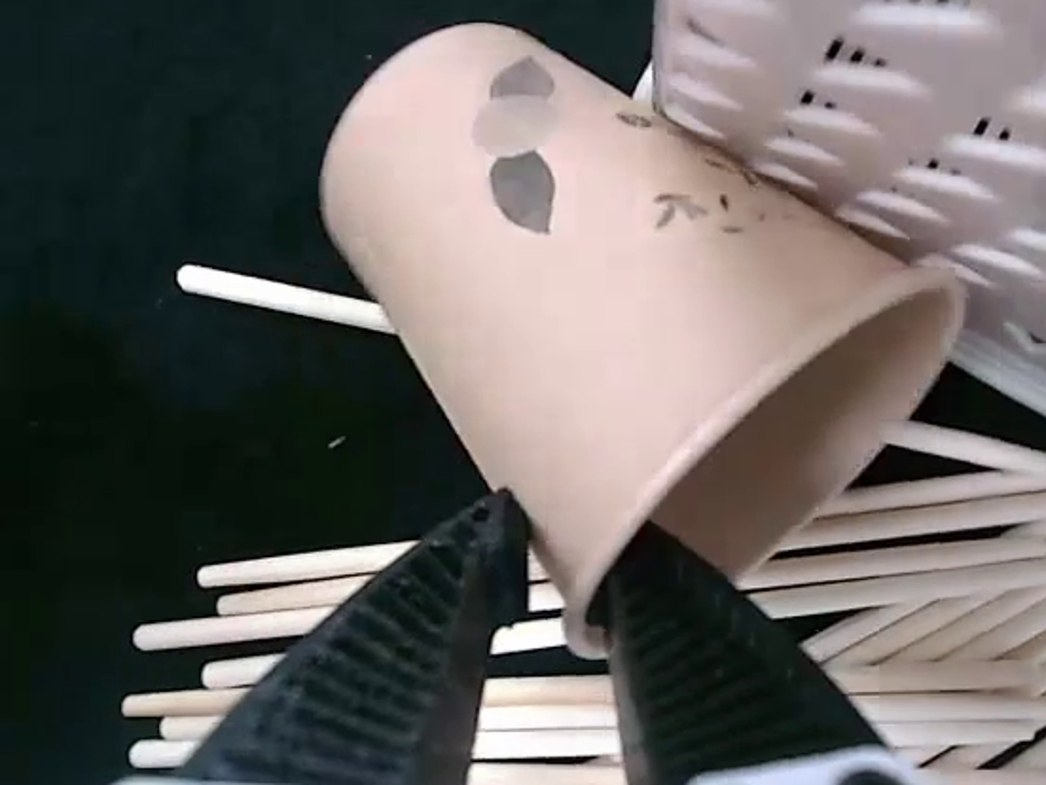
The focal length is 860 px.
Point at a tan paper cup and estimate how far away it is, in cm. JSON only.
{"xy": [641, 266], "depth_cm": 12.1}
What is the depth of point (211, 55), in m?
0.18
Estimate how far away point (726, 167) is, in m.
0.14
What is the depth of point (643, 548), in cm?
12.3
